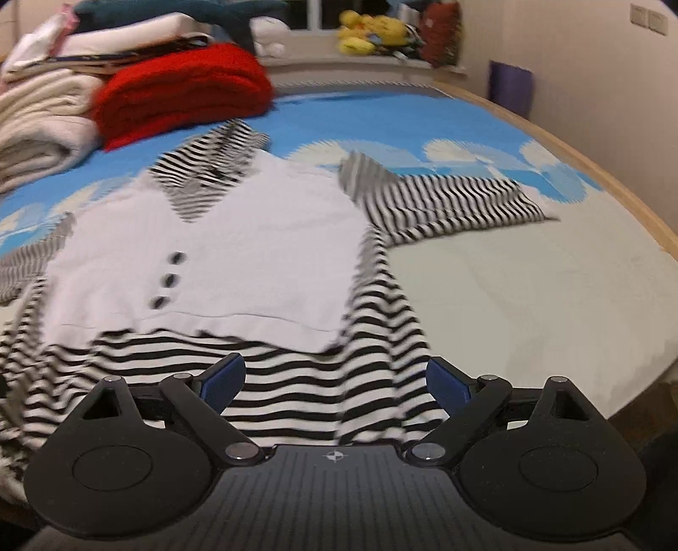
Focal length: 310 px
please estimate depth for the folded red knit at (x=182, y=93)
73.7 cm
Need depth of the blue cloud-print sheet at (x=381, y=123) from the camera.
83.4 cm
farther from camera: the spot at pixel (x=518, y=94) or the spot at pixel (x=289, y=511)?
the spot at pixel (x=518, y=94)
